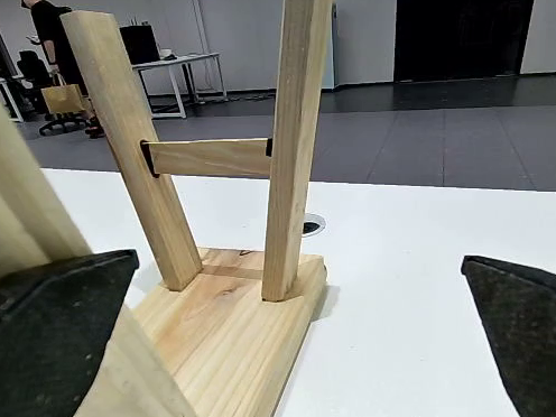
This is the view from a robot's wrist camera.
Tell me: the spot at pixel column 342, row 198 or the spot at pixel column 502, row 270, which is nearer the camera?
The spot at pixel column 502, row 270.
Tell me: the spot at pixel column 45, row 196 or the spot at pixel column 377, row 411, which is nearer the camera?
The spot at pixel column 45, row 196.
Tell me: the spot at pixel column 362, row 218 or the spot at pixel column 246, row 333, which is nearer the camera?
The spot at pixel column 246, row 333.
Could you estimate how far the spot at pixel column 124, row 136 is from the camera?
Approx. 10.3 inches.
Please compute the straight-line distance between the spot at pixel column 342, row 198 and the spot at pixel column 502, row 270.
Approx. 15.3 inches.
